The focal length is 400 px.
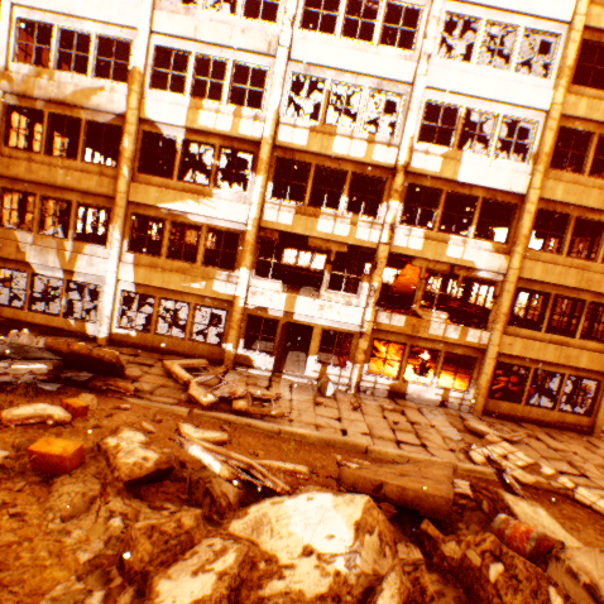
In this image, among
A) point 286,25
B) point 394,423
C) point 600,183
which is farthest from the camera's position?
point 600,183

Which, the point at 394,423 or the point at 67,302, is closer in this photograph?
the point at 394,423

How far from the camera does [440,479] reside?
7887mm

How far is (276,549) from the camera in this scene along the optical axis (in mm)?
4557

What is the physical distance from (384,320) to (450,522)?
894 cm

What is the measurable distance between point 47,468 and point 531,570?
6.77m

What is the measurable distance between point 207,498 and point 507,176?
14.8m

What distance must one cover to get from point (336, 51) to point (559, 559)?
15588 millimetres

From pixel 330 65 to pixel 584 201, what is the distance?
10.6 meters

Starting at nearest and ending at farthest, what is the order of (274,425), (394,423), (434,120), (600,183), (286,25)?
1. (274,425)
2. (394,423)
3. (286,25)
4. (600,183)
5. (434,120)

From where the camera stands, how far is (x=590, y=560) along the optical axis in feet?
17.0

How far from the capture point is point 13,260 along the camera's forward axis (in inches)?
610

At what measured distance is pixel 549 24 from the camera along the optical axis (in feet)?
48.1

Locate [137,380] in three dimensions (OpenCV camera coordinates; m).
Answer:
(-5.27, 2.53, 12.77)

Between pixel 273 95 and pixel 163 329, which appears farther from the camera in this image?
pixel 163 329

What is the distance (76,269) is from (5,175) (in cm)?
428

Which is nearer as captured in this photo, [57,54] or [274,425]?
[274,425]

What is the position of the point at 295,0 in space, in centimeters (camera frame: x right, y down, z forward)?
(-25, -1049, 1423)

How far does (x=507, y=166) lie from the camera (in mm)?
15242

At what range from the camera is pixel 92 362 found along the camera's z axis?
1115 cm

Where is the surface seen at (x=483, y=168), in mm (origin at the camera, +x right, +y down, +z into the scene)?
(6685, -4914, 15115)

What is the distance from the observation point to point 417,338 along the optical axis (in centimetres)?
1598

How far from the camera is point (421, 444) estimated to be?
12.3 metres
